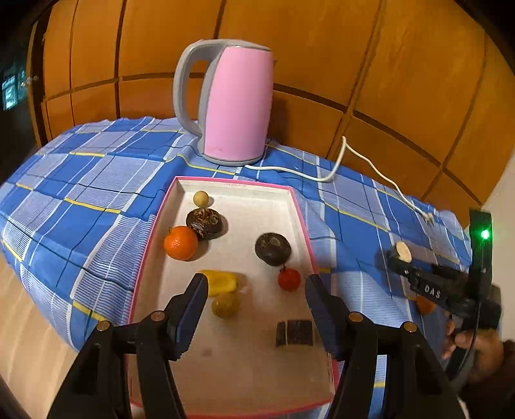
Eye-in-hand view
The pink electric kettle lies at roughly 11 in from the camera.
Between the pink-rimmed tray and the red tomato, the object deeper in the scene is the red tomato.
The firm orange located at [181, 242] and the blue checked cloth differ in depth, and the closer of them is the firm orange.
